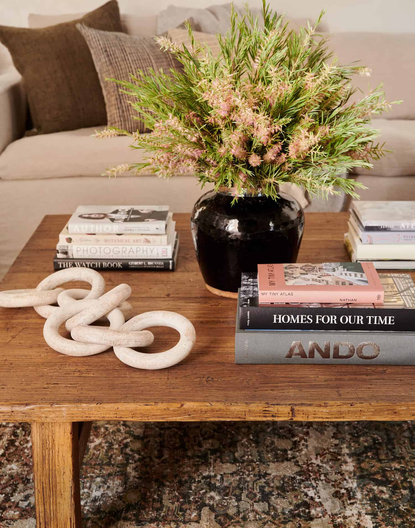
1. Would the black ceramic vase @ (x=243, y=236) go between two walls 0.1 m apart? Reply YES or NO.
NO.
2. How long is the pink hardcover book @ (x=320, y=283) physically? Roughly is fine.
23 cm.
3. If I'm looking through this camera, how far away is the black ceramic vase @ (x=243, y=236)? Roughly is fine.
159 cm.
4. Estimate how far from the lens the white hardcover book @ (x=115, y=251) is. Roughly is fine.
176 cm.
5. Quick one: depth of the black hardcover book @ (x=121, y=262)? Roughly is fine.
176 cm.
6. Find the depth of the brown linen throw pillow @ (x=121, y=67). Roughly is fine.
275 cm.
